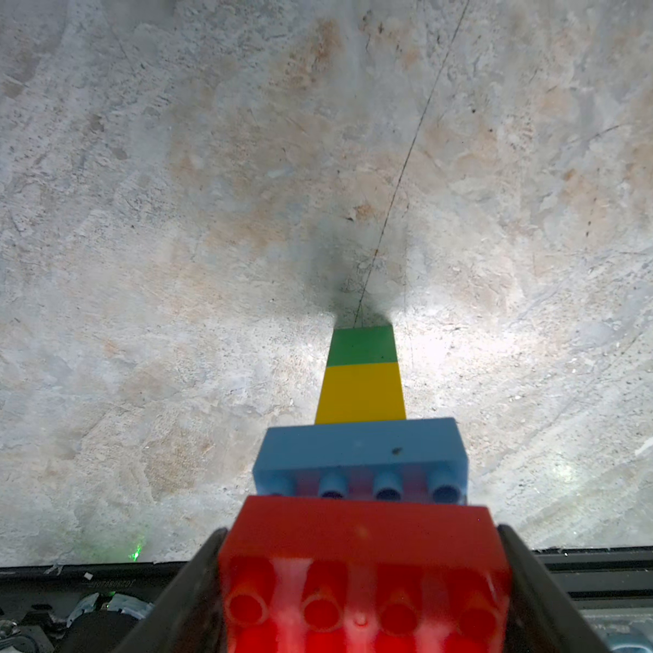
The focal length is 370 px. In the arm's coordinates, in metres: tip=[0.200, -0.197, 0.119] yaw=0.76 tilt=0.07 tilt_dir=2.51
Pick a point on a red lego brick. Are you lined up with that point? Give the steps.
Red lego brick: at (359, 577)
Where the gripper would land: (363, 541)
Gap right in the picture ≈ -0.001 m
Gap up in the picture ≈ 0.011 m, ignoring height (the point only appears below the landing spot because of the viewpoint)
Picture right, in the arm's axes = (cos(yaw), sin(yaw)) = (cos(0.76), sin(0.76)) = (0.725, 0.689)
Picture up, in the arm's axes = (-sin(yaw), cos(yaw)) = (-0.689, 0.725)
Move = gap right * picture right + gap up * picture up = -0.001 * (0.725, 0.689) + 0.011 * (-0.689, 0.725) = (-0.008, 0.007) m
Goal = tip + move = (0.200, -0.197) + (-0.008, 0.007) = (0.192, -0.190) m
Distance to move = sqrt((-0.008)^2 + 0.007^2) = 0.011 m
Lined up (within 0.02 m)? 0.011 < 0.02, so yes
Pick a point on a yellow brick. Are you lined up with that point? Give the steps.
Yellow brick: at (359, 388)
Where the gripper would land: (363, 541)
Gap right in the picture ≈ -0.003 m
Gap up in the picture ≈ 0.008 m
Picture right, in the arm's axes = (cos(yaw), sin(yaw)) = (cos(0.76), sin(0.76)) = (0.725, 0.689)
Picture up, in the arm's axes = (-sin(yaw), cos(yaw)) = (-0.689, 0.725)
Move = gap right * picture right + gap up * picture up = -0.003 * (0.725, 0.689) + 0.008 * (-0.689, 0.725) = (-0.008, 0.004) m
Goal = tip + move = (0.200, -0.197) + (-0.008, 0.004) = (0.192, -0.193) m
Distance to move = sqrt((-0.008)^2 + 0.004^2) = 0.009 m
Lined up (within 0.02 m)? 0.009 < 0.02, so yes
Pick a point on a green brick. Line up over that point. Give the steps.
Green brick: at (359, 345)
Where the gripper would land: (363, 541)
Gap right in the picture ≈ -0.003 m
Gap up in the picture ≈ 0.011 m
Picture right, in the arm's axes = (cos(yaw), sin(yaw)) = (cos(0.76), sin(0.76)) = (0.725, 0.689)
Picture up, in the arm's axes = (-sin(yaw), cos(yaw)) = (-0.689, 0.725)
Move = gap right * picture right + gap up * picture up = -0.003 * (0.725, 0.689) + 0.011 * (-0.689, 0.725) = (-0.010, 0.006) m
Goal = tip + move = (0.200, -0.197) + (-0.010, 0.006) = (0.190, -0.191) m
Distance to move = sqrt((-0.010)^2 + 0.006^2) = 0.012 m
Lined up to begin with (within 0.02 m)? 0.012 < 0.02, so yes
